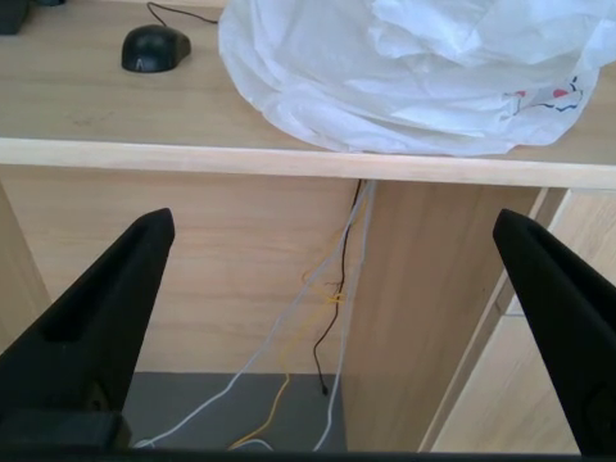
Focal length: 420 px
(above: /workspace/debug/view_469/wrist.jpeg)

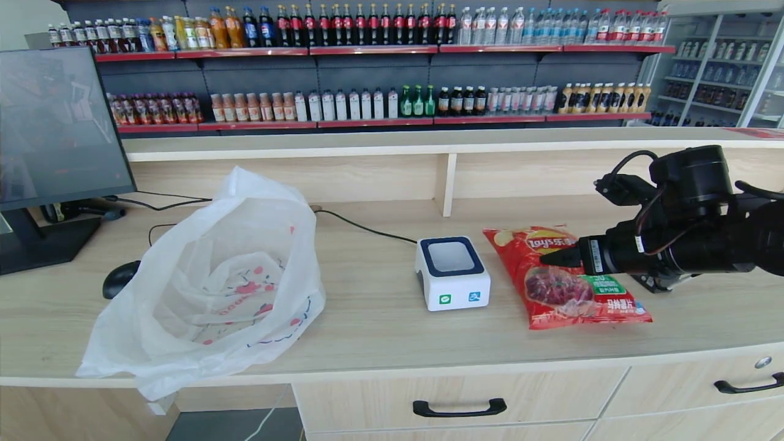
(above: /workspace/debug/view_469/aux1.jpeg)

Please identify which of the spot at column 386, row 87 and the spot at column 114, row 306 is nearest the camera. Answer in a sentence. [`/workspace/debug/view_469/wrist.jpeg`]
Depth-wise, of the spot at column 386, row 87 and the spot at column 114, row 306, the nearer is the spot at column 114, row 306.
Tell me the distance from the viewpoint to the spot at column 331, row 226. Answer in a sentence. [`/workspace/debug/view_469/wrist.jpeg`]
The spot at column 331, row 226 sits 81.3 cm from the camera.
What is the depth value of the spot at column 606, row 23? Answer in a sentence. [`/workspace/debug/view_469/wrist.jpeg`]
The depth at the spot at column 606, row 23 is 16.9 cm.
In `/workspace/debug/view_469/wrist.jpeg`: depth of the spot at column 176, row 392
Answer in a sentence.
In camera coordinates, the spot at column 176, row 392 has a depth of 102.6 cm.
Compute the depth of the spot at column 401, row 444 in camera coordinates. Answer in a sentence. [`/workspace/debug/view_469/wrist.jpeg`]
From where the picture was taken, the spot at column 401, row 444 is about 61.5 cm away.
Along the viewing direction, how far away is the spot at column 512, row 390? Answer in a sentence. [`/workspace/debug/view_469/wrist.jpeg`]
From where the picture was taken, the spot at column 512, row 390 is about 43.3 cm away.
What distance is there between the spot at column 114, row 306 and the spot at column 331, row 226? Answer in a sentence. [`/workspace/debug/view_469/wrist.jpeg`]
The estimated distance from the spot at column 331, row 226 to the spot at column 114, row 306 is 72.9 cm.
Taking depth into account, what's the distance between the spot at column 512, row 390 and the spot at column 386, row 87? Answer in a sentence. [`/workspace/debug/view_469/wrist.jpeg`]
The actual distance between the spot at column 512, row 390 and the spot at column 386, row 87 is close to 36.1 cm.
